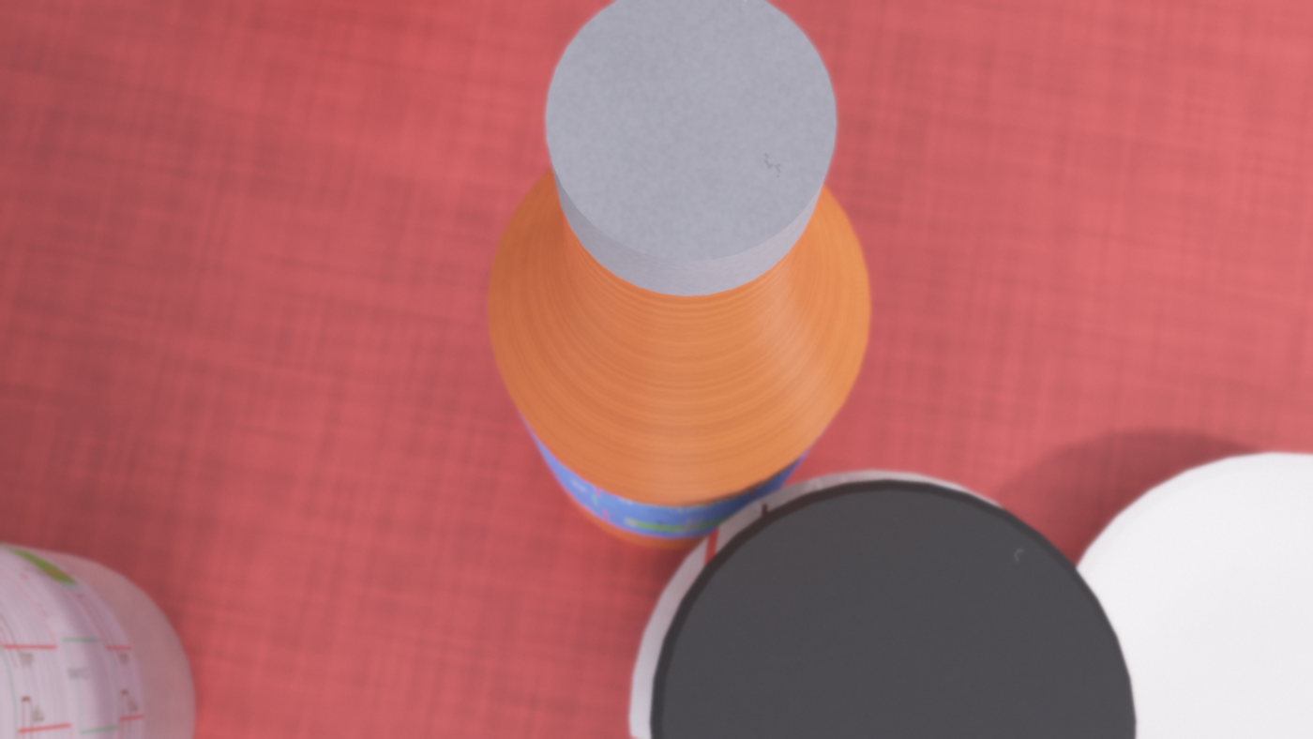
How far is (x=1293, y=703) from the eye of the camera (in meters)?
0.389

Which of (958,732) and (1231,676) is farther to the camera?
(1231,676)

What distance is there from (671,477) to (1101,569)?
0.158 meters

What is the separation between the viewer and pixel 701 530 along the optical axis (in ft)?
1.131

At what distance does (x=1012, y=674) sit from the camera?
26.1 cm

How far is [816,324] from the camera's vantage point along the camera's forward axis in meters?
0.241

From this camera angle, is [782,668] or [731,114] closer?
[731,114]

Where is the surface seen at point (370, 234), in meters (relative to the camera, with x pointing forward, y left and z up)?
(0.411, 0.069, 0.032)

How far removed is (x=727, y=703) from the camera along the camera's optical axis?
10.26 inches

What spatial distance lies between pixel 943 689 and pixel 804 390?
52 millimetres

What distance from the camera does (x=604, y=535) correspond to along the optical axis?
1.310 ft

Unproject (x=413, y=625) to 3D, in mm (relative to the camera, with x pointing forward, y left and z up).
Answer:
(396, 56, -59)

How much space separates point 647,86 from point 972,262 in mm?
246

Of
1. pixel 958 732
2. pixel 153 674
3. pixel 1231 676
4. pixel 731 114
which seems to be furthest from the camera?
pixel 1231 676

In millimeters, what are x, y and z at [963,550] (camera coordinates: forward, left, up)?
(265, -48, -28)

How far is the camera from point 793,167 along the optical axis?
0.574 feet

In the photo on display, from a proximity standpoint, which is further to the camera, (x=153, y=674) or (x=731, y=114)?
(x=153, y=674)

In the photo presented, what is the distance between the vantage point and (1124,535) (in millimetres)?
377

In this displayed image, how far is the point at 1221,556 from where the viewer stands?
393 mm

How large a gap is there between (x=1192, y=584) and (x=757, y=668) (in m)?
0.170

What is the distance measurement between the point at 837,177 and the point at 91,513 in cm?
19.4

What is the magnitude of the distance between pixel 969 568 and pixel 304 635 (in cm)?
18.7

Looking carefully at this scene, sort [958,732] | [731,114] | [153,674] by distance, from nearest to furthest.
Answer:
[731,114], [958,732], [153,674]
